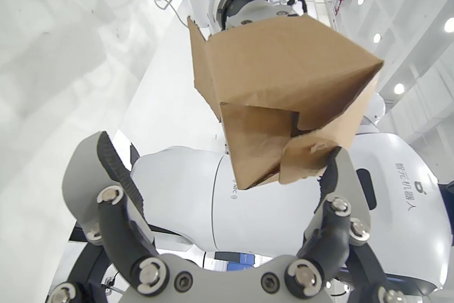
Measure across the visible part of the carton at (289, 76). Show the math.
Actual size: about 11.0 cm
Endpoints: (283, 17), (300, 179)
Apparent size = sqrt((300 - 283)^2 + (179 - 17)^2) = 163 px
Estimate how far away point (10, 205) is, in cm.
17.6
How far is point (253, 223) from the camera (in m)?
0.368
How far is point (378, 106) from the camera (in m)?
0.457
